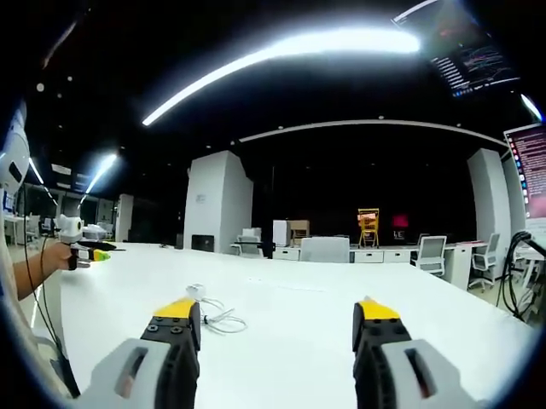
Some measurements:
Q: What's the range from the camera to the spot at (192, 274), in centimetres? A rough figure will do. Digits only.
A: 60
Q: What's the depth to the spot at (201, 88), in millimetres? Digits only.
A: 1662
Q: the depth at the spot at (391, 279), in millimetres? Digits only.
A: 535
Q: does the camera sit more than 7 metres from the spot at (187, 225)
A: No
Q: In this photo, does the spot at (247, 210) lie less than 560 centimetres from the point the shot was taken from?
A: Yes
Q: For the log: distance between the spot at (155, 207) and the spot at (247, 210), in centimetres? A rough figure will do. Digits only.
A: 258
